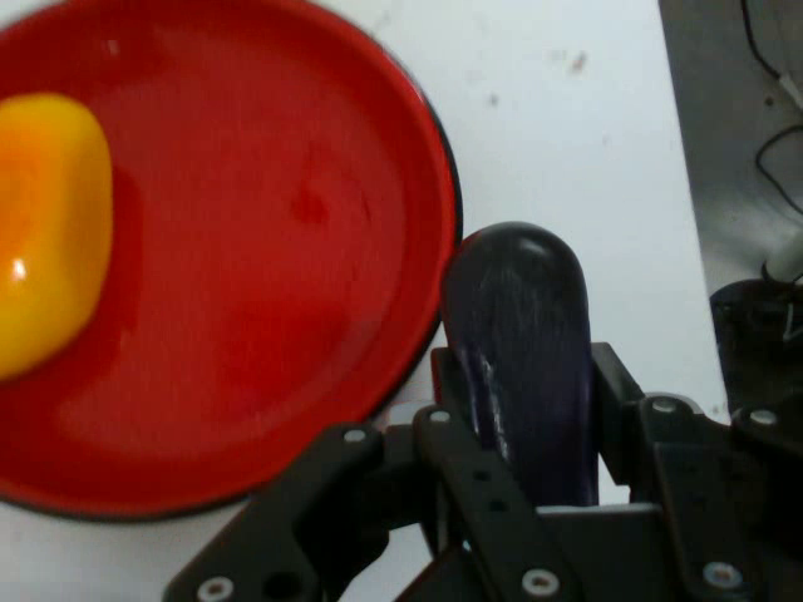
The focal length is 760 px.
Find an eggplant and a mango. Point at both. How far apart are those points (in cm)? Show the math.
Eggplant: at (521, 353), depth ≈ 18.2 cm
Mango: at (44, 225), depth ≈ 28.3 cm
Offset across the image ≈ 16.6 cm
Depth offset = 28.3 - 18.2 = 10.1 cm
Total distance = √(offset across the image² + depth offset²) = √(16.6² + 10.1²) = 19.4 cm
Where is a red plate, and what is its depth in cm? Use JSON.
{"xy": [252, 251], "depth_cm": 32.4}
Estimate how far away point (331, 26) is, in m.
0.34
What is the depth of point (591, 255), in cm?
32.8
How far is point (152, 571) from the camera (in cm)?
27.7
